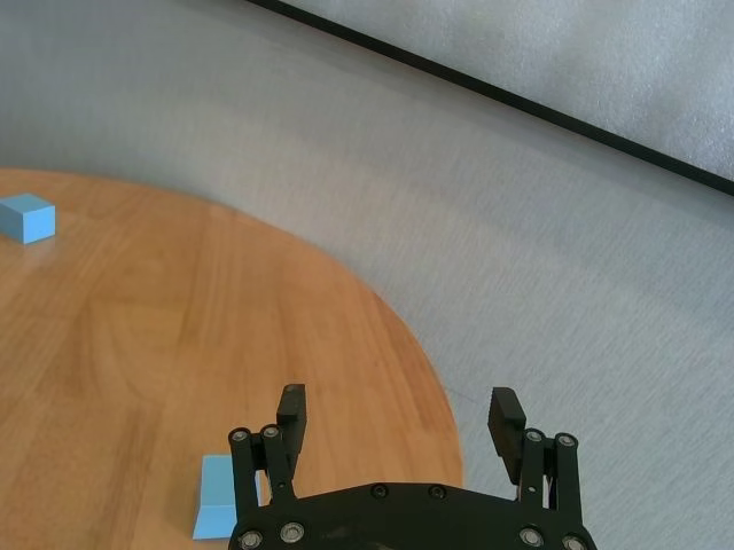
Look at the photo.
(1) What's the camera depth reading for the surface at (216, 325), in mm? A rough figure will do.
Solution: 386 mm.
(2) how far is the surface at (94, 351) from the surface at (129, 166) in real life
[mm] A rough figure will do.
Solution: 384 mm.
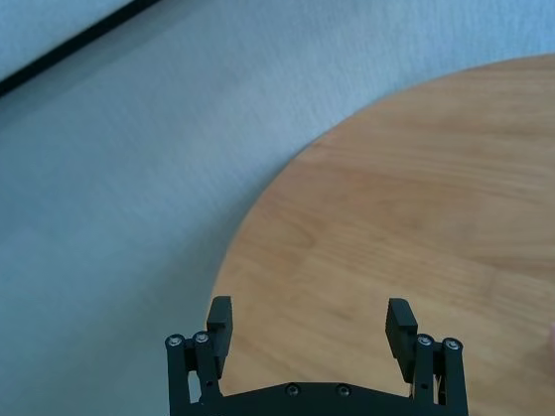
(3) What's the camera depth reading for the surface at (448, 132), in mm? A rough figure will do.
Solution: 434 mm.
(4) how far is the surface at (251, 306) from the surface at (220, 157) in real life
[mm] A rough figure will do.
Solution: 195 mm.
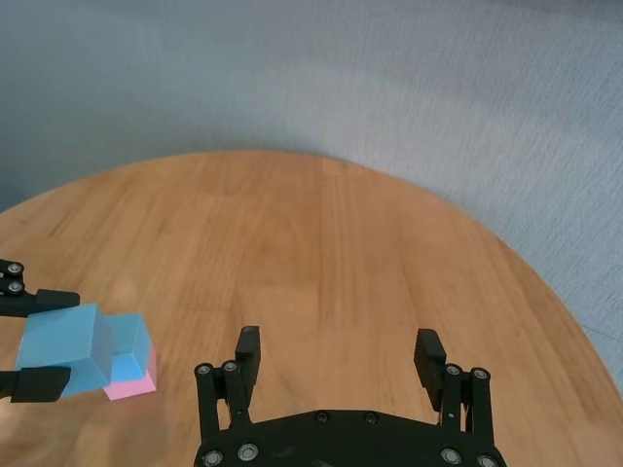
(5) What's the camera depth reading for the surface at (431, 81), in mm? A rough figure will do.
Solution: 417 mm.
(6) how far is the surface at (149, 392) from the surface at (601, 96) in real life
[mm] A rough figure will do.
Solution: 455 mm.
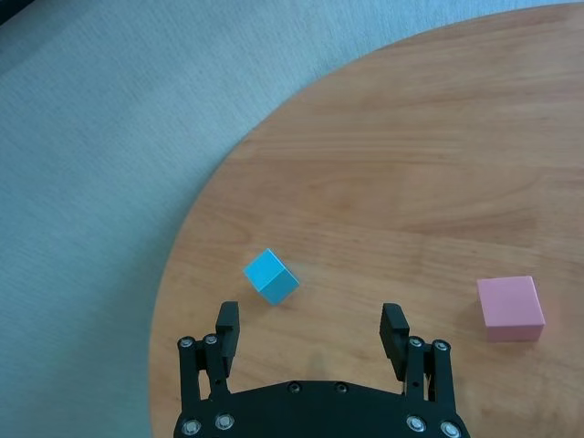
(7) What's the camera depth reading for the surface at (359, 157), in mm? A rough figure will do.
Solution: 373 mm.
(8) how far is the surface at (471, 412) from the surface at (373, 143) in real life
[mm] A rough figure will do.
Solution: 257 mm.
